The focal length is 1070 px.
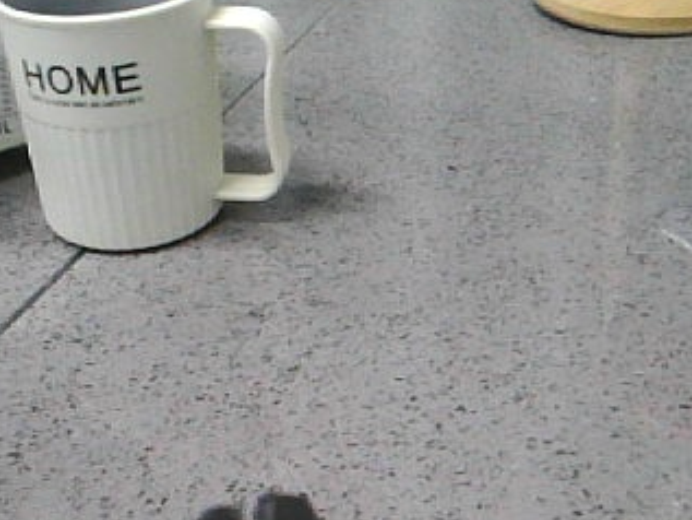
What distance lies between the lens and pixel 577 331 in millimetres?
369

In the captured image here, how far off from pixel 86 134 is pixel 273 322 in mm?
97

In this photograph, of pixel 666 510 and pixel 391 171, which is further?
pixel 391 171

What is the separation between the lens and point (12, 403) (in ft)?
1.121

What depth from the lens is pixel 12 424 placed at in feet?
1.089

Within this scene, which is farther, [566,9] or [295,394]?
[566,9]

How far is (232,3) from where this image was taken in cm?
67.5

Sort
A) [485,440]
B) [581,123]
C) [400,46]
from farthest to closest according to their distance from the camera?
[400,46], [581,123], [485,440]

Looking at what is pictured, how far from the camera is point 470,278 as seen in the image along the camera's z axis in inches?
15.68

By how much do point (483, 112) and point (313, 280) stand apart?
0.163m

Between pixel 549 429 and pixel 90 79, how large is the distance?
0.637ft

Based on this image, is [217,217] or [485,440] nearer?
[485,440]

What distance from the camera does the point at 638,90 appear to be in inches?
21.12

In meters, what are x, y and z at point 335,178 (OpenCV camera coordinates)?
(-0.005, -0.036, 0.469)

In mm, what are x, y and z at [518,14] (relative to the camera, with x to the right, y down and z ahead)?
(98, -140, 633)

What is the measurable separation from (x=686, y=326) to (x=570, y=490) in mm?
93

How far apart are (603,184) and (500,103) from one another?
92 mm

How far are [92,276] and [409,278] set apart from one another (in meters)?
0.121

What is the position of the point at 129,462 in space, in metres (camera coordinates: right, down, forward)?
(-0.065, 0.061, 0.317)

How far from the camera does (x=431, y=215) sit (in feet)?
1.439

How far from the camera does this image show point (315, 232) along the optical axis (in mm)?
429

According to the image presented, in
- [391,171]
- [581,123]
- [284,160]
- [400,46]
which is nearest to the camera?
[284,160]

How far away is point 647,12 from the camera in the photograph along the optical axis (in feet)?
1.949
